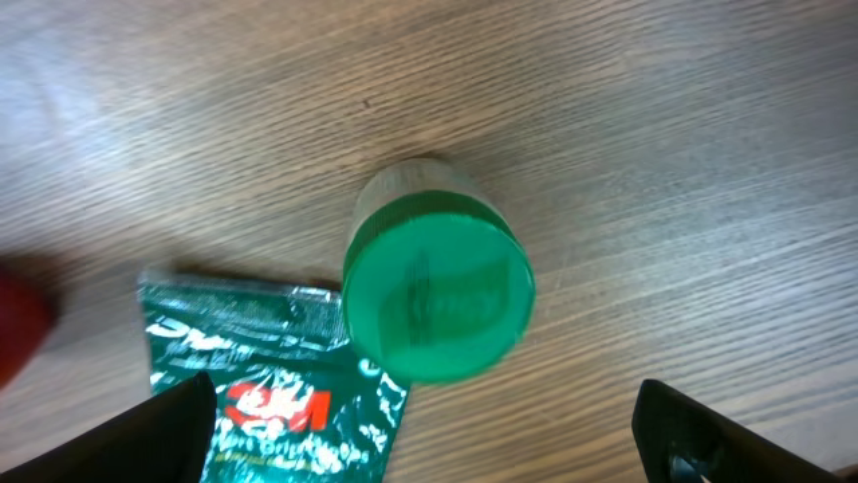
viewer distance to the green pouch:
24.4 centimeters
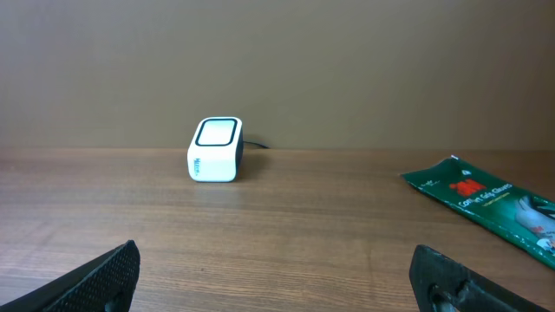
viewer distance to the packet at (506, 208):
39.2 centimeters
